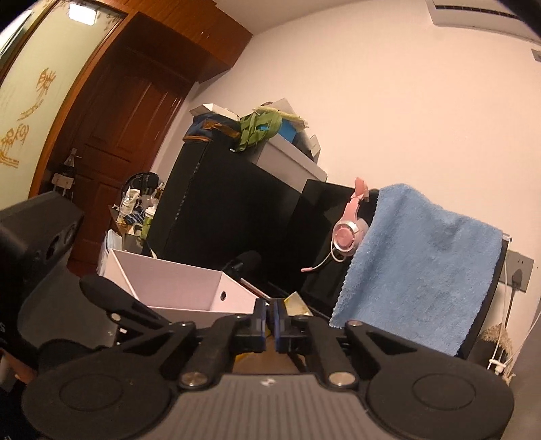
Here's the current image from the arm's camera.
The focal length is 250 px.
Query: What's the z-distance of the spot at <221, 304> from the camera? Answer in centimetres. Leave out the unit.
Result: 58.5
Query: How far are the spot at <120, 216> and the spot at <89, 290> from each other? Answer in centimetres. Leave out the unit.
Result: 131.0
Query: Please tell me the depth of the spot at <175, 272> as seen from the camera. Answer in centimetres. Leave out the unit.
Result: 51.6
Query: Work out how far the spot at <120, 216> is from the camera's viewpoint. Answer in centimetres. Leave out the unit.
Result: 123.6
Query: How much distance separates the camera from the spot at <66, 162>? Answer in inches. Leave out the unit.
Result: 65.0
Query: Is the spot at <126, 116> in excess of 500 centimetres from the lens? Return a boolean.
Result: False
